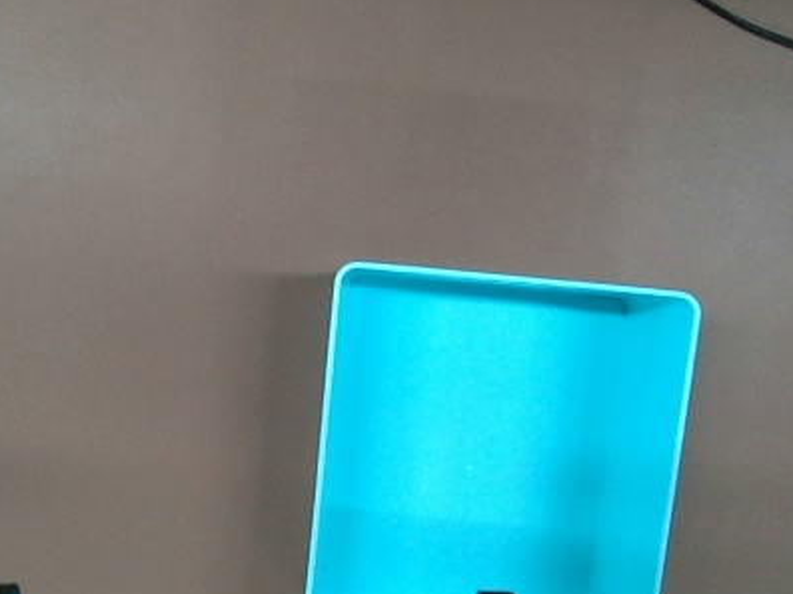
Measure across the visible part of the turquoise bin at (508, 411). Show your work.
Real size ≈ 25.9 cm
Edges: (317, 486), (669, 520)
Apparent size = √((669 − 317)² + (520 − 486)²) = 354 px
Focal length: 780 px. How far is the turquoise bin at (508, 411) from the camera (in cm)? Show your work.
Distance from the camera = focal length × real size / apparent size = 780 × 25.9 / 354 = 57.1 cm
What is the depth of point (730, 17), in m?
0.573
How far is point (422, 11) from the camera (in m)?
0.581
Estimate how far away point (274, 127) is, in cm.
59.4
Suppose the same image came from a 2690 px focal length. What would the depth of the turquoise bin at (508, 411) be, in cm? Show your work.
Distance from the camera = focal length × real size / apparent size = 2690 × 25.9 / 354 = 196.8 cm
